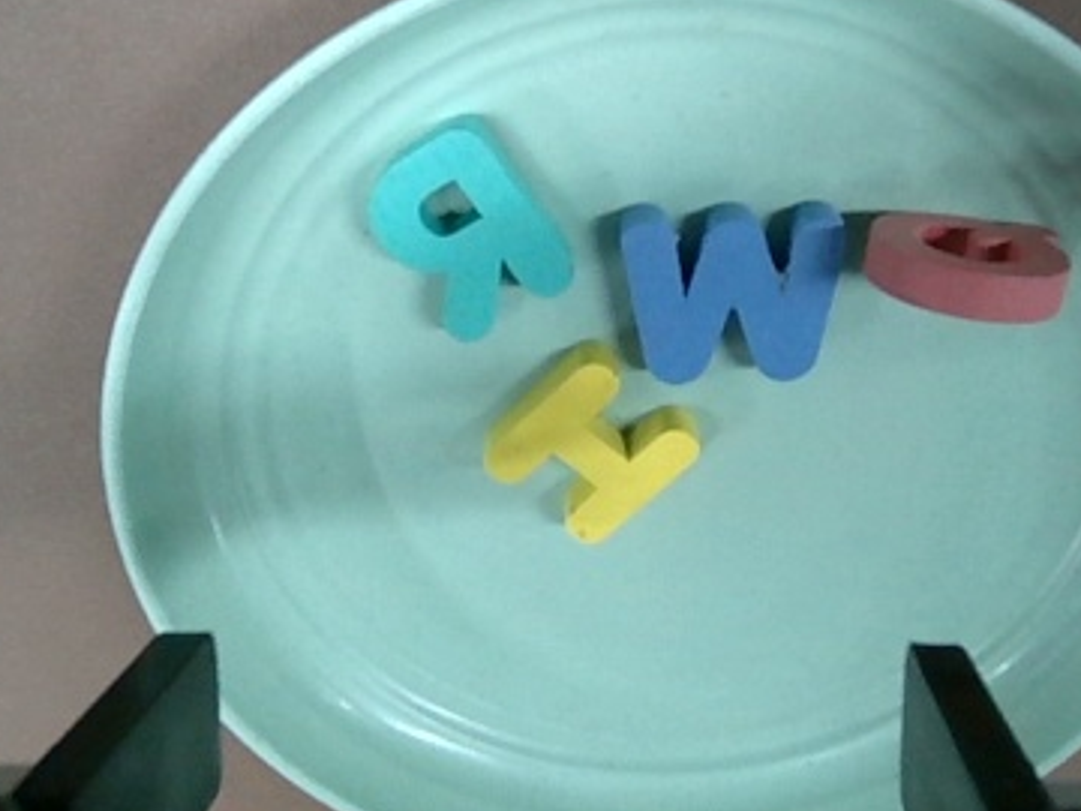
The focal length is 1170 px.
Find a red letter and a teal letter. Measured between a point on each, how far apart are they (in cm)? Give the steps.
Red letter: at (968, 265), depth ≈ 18.0 cm
Teal letter: at (463, 226), depth ≈ 19.8 cm
Difference across the image ≈ 8.1 cm
Depth difference = 19.8 - 18.0 = 1.8 cm
Distance = √(difference across the image² + depth difference²) = √(8.1² + 1.8²) = 8.3 cm
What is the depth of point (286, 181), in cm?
19.2
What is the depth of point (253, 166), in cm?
18.4
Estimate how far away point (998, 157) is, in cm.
19.8
